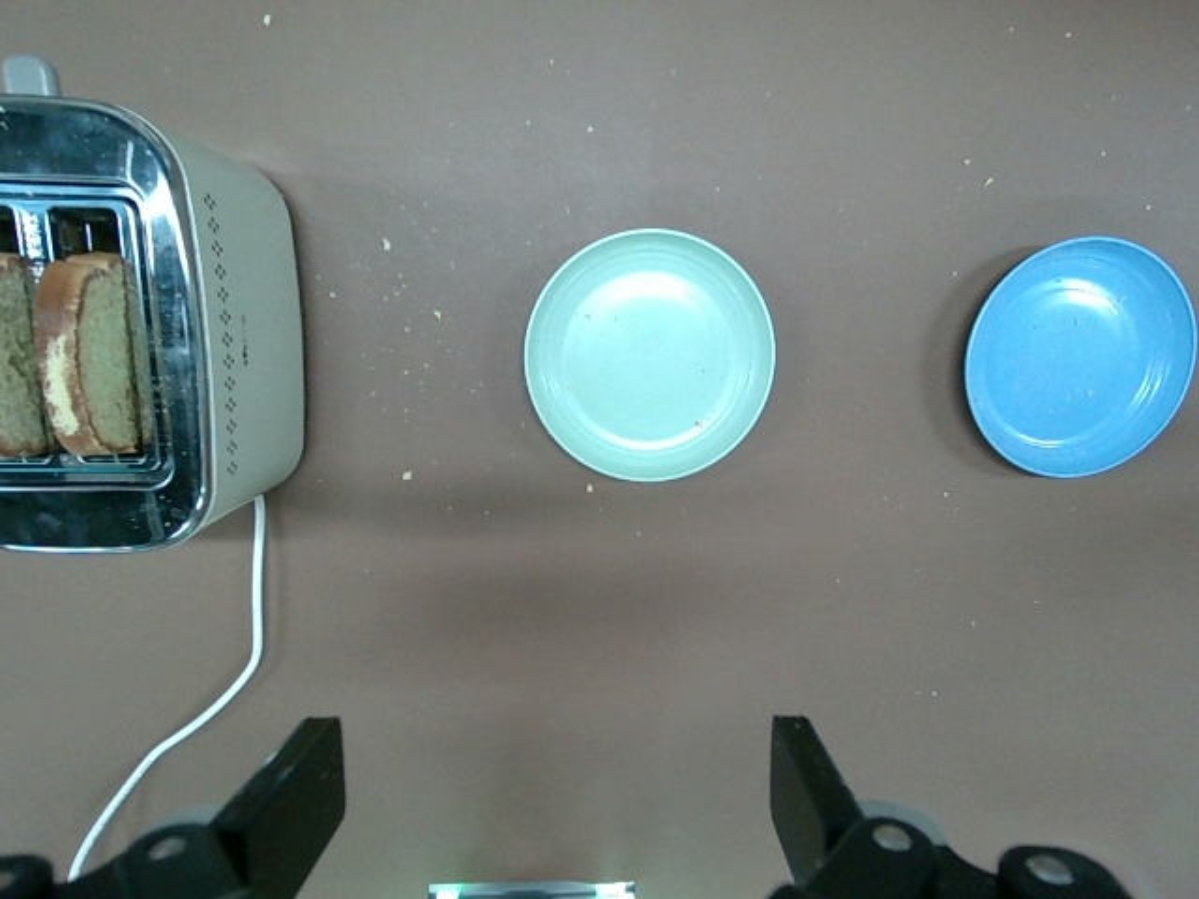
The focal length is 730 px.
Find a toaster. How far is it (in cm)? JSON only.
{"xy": [94, 178], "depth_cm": 37.7}
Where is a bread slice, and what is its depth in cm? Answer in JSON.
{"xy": [85, 291], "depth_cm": 35.7}
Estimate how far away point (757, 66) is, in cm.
55.7
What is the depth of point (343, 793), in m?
0.153
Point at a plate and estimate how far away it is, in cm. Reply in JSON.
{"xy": [651, 336], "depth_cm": 58.7}
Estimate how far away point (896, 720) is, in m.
0.675
